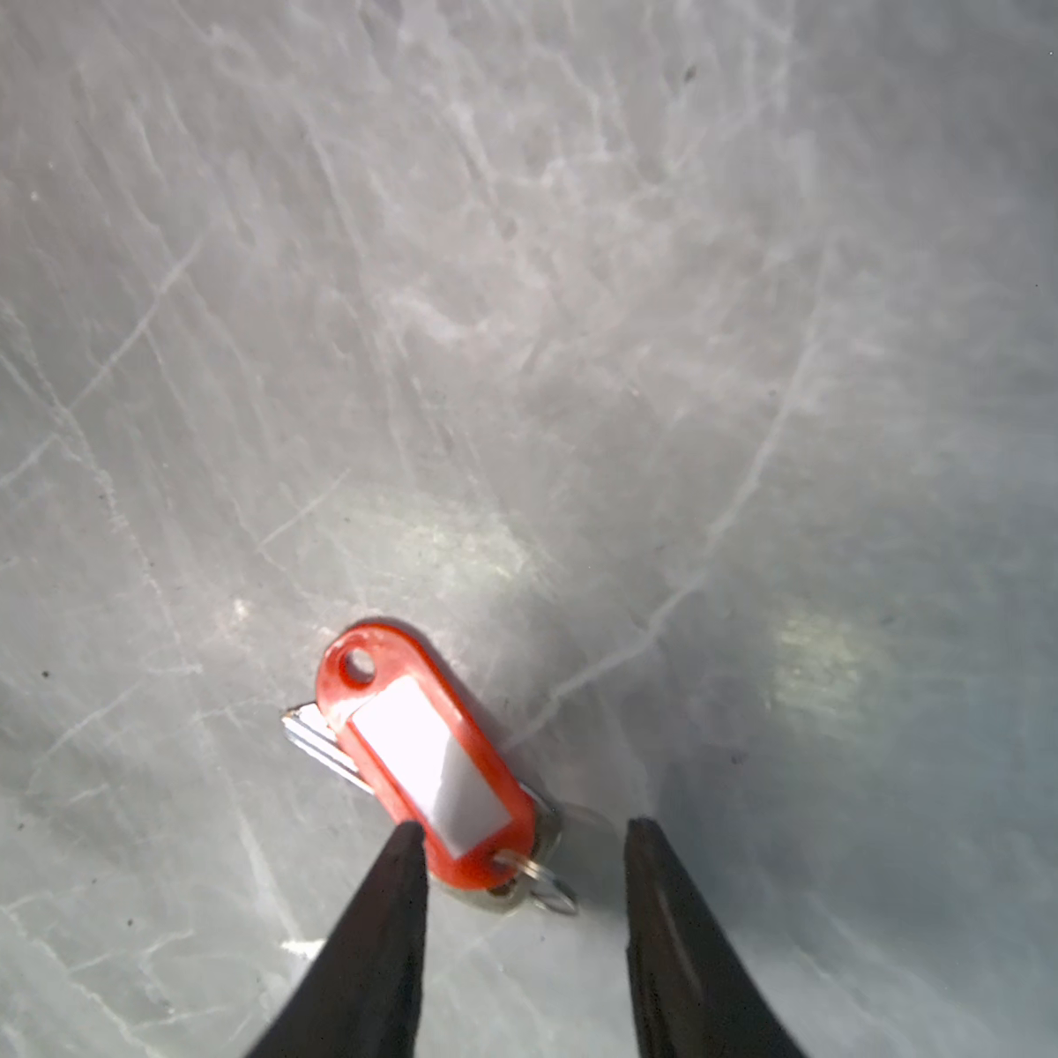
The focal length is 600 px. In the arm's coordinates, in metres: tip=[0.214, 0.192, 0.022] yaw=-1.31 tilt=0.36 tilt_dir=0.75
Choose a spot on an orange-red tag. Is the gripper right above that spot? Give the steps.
Orange-red tag: at (431, 765)
Where the gripper would land: (528, 810)
Offset right in the picture ≈ -0.017 m
Offset up in the picture ≈ 0.008 m
Picture right, in the arm's axes = (cos(yaw), sin(yaw)) = (cos(-1.31), sin(-1.31)) = (0.258, -0.966)
Picture up, in the arm's axes = (-sin(yaw), cos(yaw)) = (0.966, 0.258)
Move = offset right × picture right + offset up × picture up = -0.017 × (0.258, -0.966) + 0.008 × (0.966, 0.258) = (0.003, 0.018) m
New position = tip + move = (0.214, 0.192) + (0.003, 0.018) = (0.217, 0.210) m
Length of the move = √(0.003² + 0.018²) = 0.018 m
Lined up (within 0.02 m)? 0.018 < 0.02, so yes
